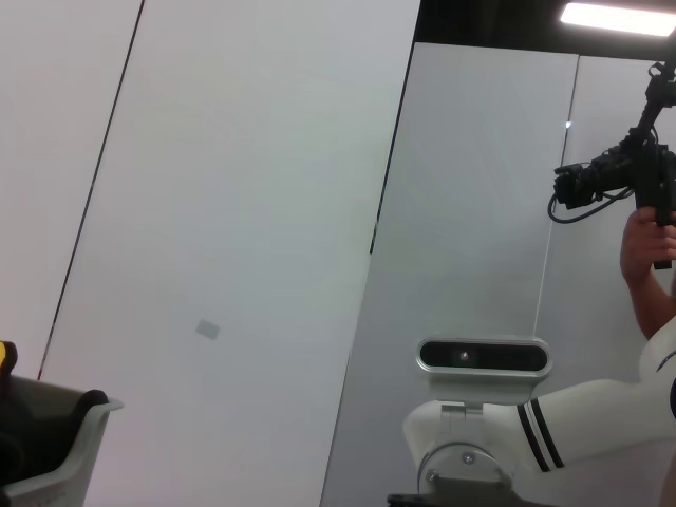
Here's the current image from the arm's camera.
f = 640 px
Q: At what distance from the camera does pixel 327,340 appear? [centimetres]
A: 81.1 cm.
Q: What's the depth of pixel 163,73 in this frame? [centimetres]
A: 84.2 cm.
Q: depth of pixel 106,252
[centimetres]
A: 80.6 cm.
